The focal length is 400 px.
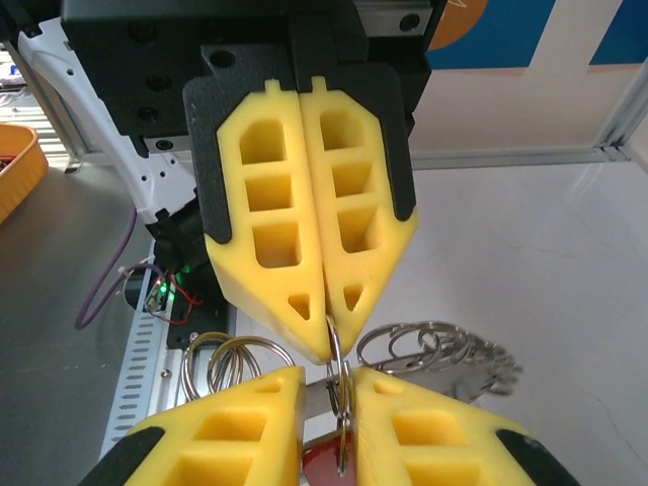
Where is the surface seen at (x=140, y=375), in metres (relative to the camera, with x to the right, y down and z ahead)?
(-0.208, 0.151, 0.452)

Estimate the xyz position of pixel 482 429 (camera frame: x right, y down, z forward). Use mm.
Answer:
(26, 30, 64)

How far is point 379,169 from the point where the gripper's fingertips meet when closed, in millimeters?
53

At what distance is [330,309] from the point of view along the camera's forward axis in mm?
91

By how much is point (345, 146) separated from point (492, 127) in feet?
2.504

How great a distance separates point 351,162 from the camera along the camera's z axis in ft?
0.311

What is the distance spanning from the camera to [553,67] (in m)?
0.679

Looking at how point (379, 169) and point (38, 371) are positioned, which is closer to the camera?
point (379, 169)

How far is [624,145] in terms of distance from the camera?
78.1 cm

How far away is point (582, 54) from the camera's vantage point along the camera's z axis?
666 mm

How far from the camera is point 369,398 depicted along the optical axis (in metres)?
0.074

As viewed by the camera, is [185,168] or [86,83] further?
[185,168]

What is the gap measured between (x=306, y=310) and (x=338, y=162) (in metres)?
0.036

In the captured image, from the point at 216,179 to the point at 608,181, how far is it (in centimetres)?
78.9

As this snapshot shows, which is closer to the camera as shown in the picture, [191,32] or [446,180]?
[191,32]

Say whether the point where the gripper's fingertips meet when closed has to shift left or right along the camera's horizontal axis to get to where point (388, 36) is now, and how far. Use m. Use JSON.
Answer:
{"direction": "right", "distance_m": 0.019}

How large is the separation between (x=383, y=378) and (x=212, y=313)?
0.443 metres

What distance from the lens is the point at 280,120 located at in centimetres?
9.2

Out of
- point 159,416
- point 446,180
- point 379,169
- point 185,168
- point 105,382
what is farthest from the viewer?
point 446,180

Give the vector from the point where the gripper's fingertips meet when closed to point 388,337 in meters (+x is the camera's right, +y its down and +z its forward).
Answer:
(0.079, 0.081, 0.388)

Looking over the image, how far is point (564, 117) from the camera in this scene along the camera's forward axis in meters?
0.764

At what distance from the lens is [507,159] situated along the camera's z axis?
2.472ft

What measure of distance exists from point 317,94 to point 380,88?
0.63 inches

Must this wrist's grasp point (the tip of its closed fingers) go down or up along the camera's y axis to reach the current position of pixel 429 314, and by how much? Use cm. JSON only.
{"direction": "down", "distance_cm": 5.8}

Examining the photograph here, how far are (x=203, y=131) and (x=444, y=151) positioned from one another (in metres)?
0.775

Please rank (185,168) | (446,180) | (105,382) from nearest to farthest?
1. (185,168)
2. (105,382)
3. (446,180)

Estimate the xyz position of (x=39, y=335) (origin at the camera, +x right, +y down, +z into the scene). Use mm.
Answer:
(-343, 113, 479)
